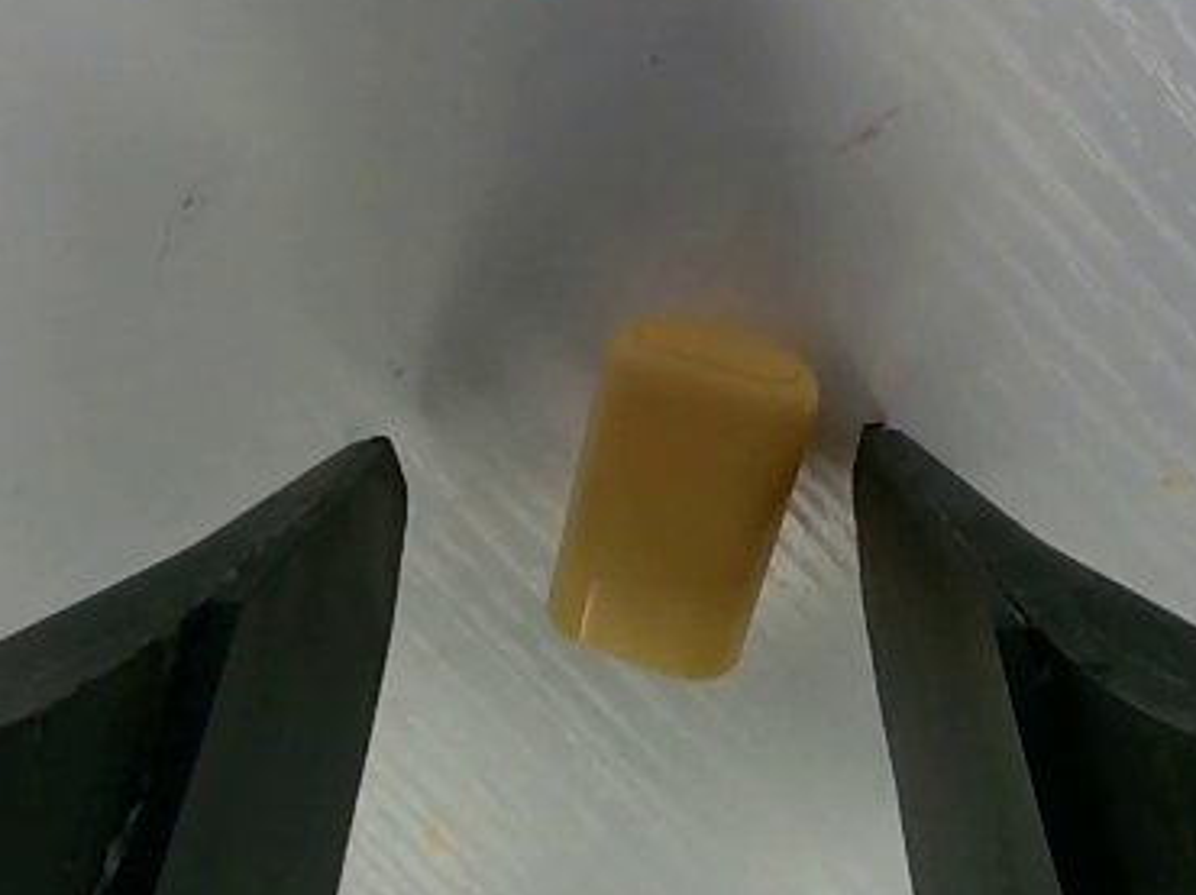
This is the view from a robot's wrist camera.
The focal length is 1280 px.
What is the longest measurement of the orange cap seen at 683,492? Don't use digits.
=> Four centimetres
the orange cap seen at 683,492, width
Don't use digits.
=> Two centimetres
From the camera, how far is the orange cap seen at 683,492? Don't use digits.
=> Fourteen centimetres
